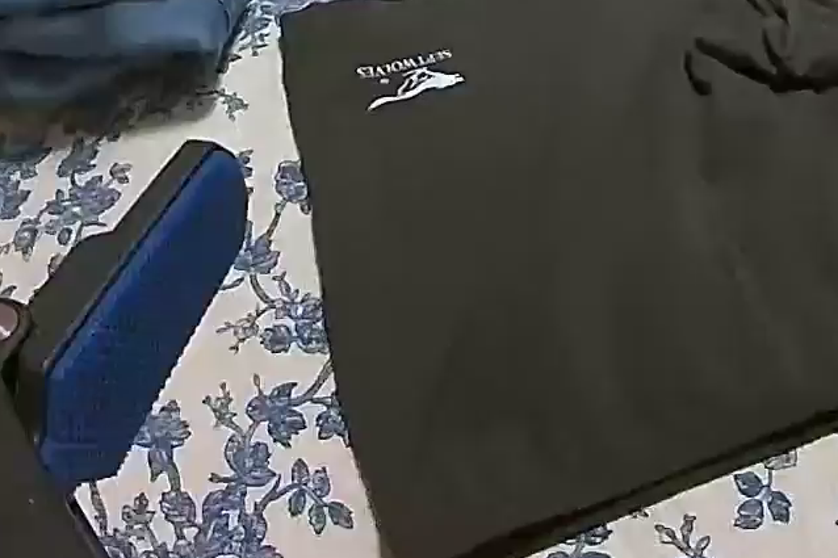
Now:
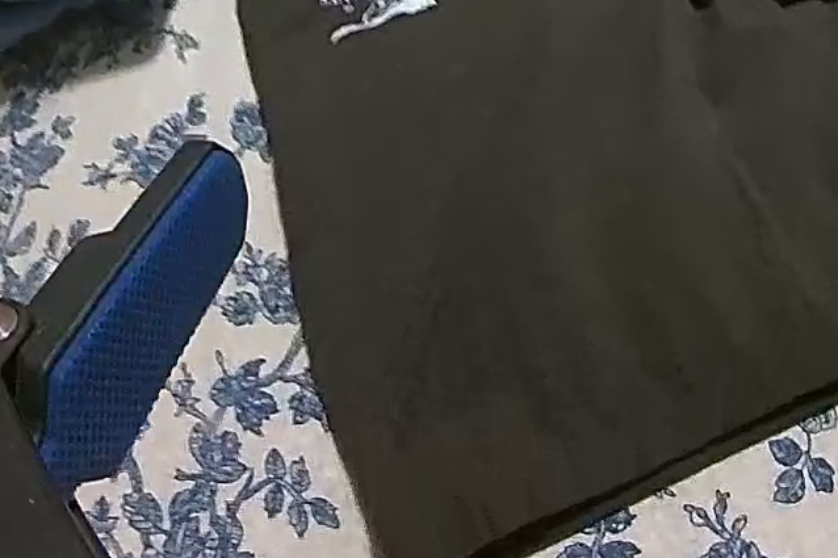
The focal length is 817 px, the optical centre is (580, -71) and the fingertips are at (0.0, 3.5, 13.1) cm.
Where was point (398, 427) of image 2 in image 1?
[410, 446]
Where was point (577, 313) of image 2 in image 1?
[573, 356]
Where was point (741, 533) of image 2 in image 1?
[703, 552]
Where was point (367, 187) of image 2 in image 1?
[395, 239]
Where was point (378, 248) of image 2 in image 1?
[403, 292]
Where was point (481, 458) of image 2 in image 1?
[481, 475]
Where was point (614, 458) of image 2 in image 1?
[597, 479]
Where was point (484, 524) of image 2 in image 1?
[478, 530]
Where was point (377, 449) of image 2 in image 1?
[390, 463]
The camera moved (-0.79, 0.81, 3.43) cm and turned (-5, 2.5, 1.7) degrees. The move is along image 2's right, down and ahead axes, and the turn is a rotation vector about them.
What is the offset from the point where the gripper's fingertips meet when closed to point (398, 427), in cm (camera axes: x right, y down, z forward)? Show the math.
Same point in image 1: (410, 446)
Lens distortion: too large to triangulate
Depth by eye ~ 17.3 cm
Right of the camera ~ -4.6 cm
Down from the camera ~ 12.5 cm
From the fingertips = (right, down, depth) - fingertips = (-4.6, 12.5, 17.3) - (0.0, 3.5, 13.1) = (-4.6, 9.0, 4.2) cm
Between the fingers? no
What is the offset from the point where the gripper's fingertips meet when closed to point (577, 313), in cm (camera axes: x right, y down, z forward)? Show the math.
Same point in image 1: (573, 356)
Lens distortion: too large to triangulate
Depth by eye ~ 20.1 cm
Right of the camera ~ -0.1 cm
Down from the camera ~ 10.2 cm
From the fingertips = (right, down, depth) - fingertips = (-0.1, 10.2, 20.1) - (0.0, 3.5, 13.1) = (-0.1, 6.7, 7.0) cm
Between the fingers? no
